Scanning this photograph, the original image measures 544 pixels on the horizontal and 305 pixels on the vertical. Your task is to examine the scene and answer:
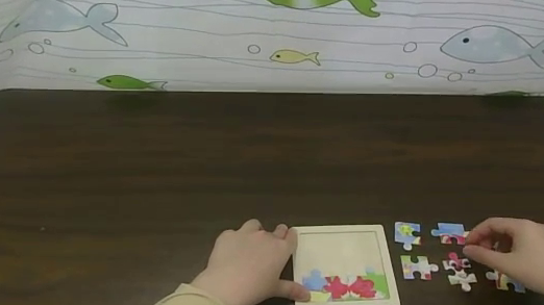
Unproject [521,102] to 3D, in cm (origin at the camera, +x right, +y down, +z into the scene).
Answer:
(41.1, -9.1, 77.2)

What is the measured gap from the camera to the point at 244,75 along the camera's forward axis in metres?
0.710

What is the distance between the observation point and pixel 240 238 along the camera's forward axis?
49.0 centimetres

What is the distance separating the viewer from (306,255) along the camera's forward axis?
559 mm

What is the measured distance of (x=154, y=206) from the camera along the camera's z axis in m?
0.600

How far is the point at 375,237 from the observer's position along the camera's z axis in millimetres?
573

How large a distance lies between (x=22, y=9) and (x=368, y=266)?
1.782ft

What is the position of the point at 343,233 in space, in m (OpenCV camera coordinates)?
(0.085, 0.106, 0.576)

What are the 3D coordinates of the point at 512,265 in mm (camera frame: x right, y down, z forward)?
(238, 124, 474)

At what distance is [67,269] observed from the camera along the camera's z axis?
0.550 metres

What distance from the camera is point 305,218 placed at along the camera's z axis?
0.589 m

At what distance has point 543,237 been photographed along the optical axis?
1.532 feet

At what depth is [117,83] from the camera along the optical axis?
74.2 cm
